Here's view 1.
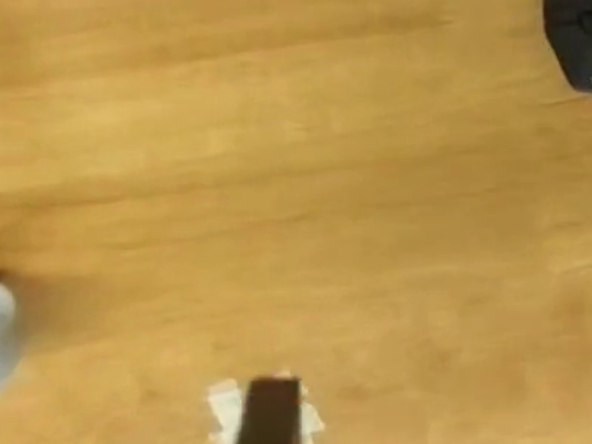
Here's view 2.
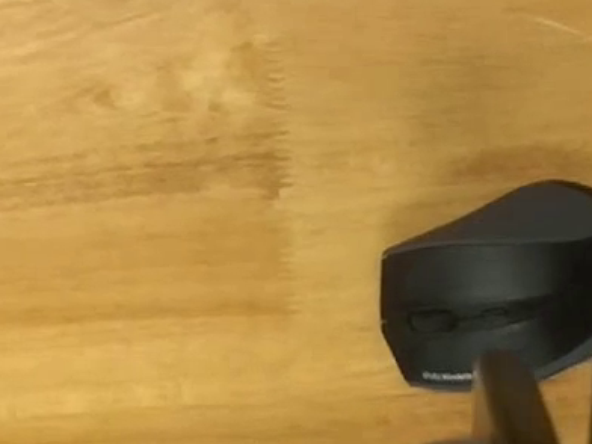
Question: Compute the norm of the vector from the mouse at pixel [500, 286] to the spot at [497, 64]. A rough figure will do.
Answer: 8 cm

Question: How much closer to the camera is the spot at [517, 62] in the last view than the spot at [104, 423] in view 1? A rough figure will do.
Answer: 7 cm

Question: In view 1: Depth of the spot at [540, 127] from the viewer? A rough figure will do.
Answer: 41 cm

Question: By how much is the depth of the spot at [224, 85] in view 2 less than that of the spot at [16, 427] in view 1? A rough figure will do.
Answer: 6 cm

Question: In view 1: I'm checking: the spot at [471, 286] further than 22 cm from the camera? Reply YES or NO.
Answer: YES

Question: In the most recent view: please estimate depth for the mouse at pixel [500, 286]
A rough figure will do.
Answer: 39 cm

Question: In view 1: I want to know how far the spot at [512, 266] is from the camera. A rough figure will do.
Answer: 44 cm

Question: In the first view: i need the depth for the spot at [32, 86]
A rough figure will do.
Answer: 40 cm

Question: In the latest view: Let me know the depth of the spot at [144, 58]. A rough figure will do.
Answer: 41 cm

